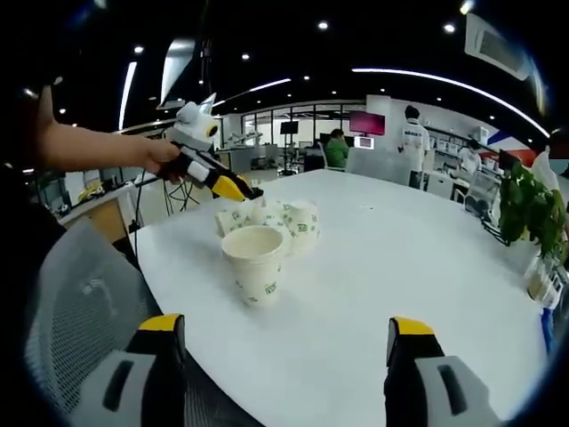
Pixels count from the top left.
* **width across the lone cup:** 61 millimeters
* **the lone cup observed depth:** 197 millimeters
